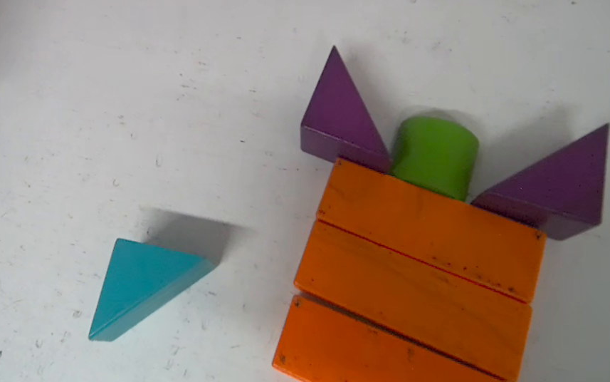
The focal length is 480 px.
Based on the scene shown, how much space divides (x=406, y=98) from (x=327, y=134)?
0.187 ft

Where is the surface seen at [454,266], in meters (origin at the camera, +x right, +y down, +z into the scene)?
(0.059, 0.029, 0.217)

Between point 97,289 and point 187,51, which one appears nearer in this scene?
point 97,289

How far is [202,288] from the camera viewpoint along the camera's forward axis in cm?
22.4

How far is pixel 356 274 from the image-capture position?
0.216 m

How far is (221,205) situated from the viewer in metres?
0.235

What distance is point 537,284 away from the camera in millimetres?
216

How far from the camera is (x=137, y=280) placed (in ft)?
0.641

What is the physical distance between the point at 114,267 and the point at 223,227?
0.057 metres

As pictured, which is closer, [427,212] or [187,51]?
[427,212]

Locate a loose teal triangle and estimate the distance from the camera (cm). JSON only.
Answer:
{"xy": [140, 283], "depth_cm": 19.5}

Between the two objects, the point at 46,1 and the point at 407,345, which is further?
the point at 46,1

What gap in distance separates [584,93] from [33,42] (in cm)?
29.5

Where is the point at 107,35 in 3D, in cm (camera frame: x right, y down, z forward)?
(-11.7, -8.5, 26.1)

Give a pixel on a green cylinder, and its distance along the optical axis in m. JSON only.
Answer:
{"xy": [435, 158], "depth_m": 0.229}

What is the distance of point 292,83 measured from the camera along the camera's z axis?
0.833 ft

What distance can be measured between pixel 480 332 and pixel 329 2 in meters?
0.169

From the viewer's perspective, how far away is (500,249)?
0.219 m

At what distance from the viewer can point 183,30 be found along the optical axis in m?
0.262
